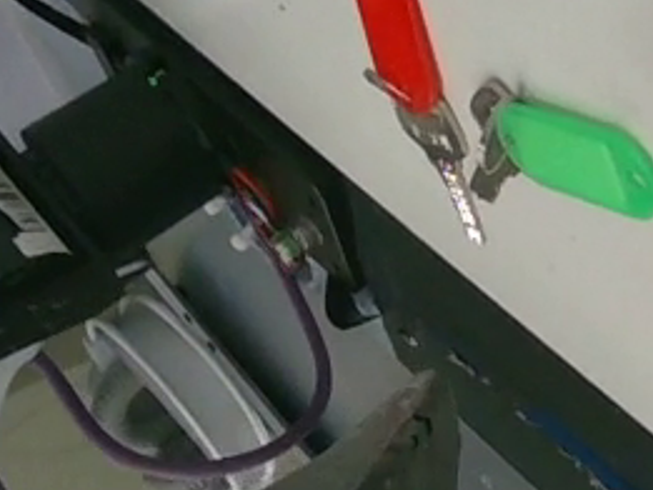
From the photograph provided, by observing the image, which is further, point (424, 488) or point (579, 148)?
point (579, 148)

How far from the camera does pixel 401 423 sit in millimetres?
117

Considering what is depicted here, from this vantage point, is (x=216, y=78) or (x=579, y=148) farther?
(x=216, y=78)

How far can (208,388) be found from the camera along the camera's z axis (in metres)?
0.802

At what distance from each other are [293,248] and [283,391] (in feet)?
1.071

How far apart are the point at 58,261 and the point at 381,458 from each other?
1.101ft

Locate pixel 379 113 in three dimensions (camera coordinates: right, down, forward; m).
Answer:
(0.016, -0.037, 0.313)

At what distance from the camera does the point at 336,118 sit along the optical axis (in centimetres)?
34.5

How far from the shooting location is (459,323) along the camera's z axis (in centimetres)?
37.2

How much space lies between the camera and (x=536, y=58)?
0.716 feet

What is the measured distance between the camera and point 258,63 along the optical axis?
377 millimetres

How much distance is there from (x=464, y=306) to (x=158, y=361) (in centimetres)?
48.2

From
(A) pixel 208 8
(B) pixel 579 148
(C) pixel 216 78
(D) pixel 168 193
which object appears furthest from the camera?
(D) pixel 168 193

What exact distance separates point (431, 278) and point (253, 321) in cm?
35.6

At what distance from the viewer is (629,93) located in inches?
7.74

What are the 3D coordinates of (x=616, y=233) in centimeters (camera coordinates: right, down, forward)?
(6.4, -0.3, 23.4)

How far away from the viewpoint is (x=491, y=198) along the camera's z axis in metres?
0.278

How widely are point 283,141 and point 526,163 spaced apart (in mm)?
171

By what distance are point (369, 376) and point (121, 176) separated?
0.554 ft

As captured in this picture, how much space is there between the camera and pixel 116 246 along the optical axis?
45.4 cm

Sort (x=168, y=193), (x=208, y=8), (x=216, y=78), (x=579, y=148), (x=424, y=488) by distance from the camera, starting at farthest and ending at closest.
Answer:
(x=168, y=193) > (x=216, y=78) > (x=208, y=8) > (x=579, y=148) > (x=424, y=488)

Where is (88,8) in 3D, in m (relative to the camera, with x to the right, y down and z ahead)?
(-0.099, -0.103, 0.513)

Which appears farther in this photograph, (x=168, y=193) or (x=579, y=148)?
(x=168, y=193)
